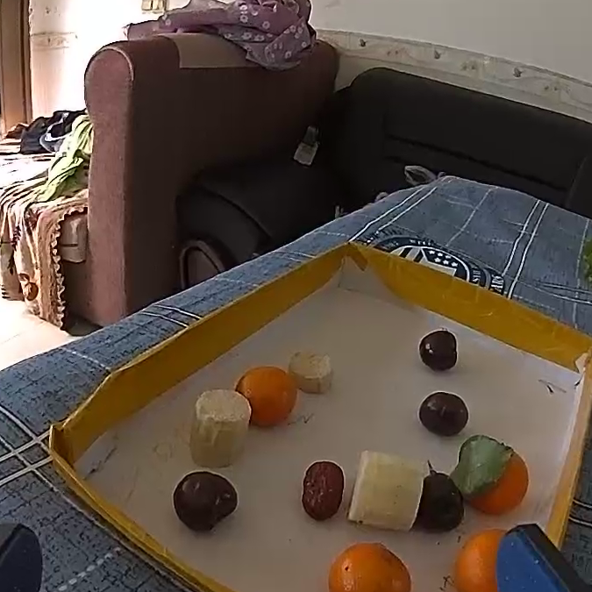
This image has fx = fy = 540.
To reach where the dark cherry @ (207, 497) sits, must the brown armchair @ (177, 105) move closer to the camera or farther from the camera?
closer
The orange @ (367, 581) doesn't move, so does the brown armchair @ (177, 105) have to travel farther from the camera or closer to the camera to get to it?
closer
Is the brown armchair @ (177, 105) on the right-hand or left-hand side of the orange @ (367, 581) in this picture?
left
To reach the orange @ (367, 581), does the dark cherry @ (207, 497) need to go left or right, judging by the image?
right
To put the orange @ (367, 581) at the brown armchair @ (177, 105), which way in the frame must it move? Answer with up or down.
up
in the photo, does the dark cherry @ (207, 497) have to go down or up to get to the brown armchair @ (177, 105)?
up
